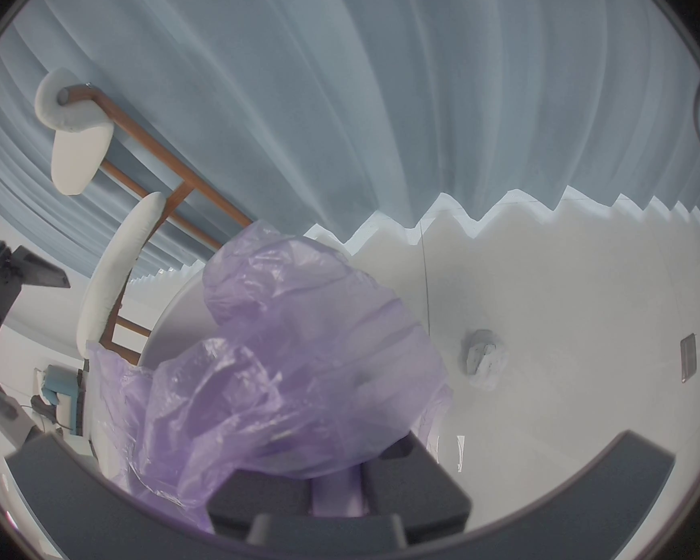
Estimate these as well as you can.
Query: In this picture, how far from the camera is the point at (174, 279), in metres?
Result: 0.941 m.
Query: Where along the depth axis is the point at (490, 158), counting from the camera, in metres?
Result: 0.306 m.
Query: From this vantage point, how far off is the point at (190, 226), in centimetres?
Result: 62.0 cm.
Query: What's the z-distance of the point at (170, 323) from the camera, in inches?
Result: 5.1 in.
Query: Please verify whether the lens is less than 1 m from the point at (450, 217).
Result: Yes.
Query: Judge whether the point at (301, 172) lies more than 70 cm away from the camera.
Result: No.
